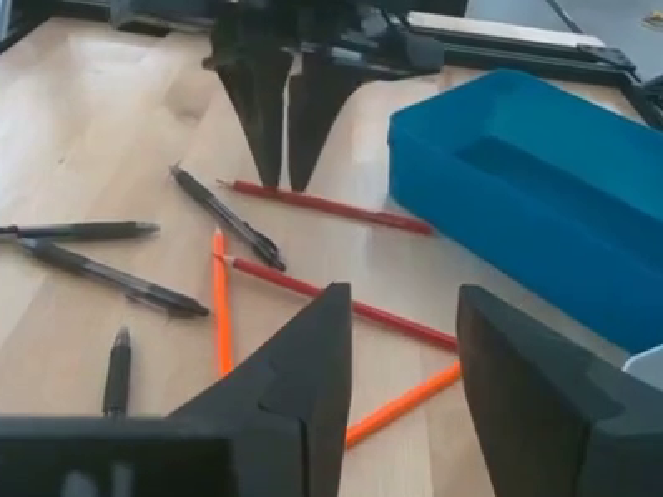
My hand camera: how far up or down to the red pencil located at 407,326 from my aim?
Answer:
Down by 0.119 m
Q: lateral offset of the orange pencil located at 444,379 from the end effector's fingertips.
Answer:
Right by 0.046 m
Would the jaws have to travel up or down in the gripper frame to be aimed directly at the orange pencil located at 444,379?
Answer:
Down
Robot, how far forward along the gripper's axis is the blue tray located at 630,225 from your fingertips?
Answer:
0.332 m
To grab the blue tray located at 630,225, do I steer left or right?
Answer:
Right
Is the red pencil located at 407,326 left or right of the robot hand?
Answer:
Right
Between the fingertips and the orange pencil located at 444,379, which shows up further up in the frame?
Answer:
The fingertips
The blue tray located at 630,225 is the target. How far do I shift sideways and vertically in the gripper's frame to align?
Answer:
Right by 0.230 m, then down by 0.100 m
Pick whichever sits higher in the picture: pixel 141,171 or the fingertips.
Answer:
Pixel 141,171
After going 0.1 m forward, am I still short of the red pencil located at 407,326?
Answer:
Yes
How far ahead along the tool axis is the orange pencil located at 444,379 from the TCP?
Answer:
0.165 m
